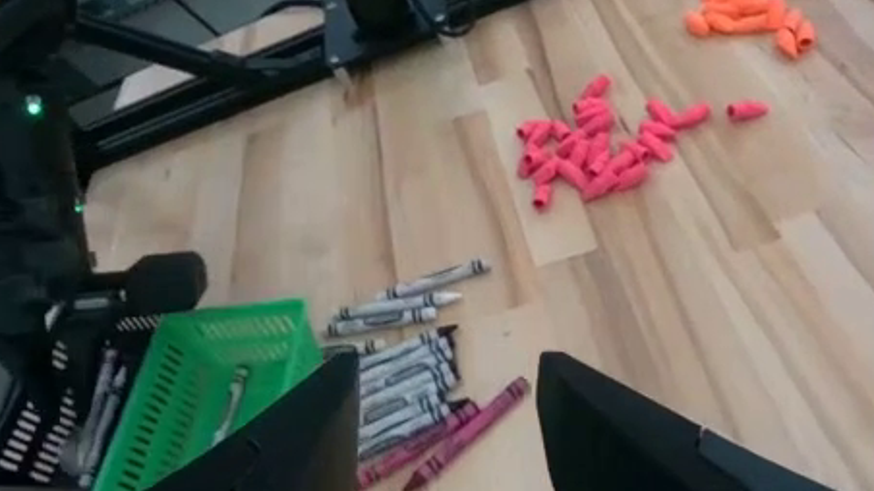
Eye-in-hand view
[request] Give the true size of the slatted green basket at (209, 341) along its longest axis.
A. 21.4 cm
B. 8.6 cm
C. 33.7 cm
D. 13.5 cm
[reply] D
[request] How far is the slatted green basket at (209, 341) to the grey-white crayon at (441, 279)?
A. 16.3 cm
B. 30.4 cm
[reply] A
[request] Width of the slatted green basket at (209, 341) please.
A. 15.6 cm
B. 7.3 cm
C. 33.2 cm
D. 3.4 cm
[reply] B
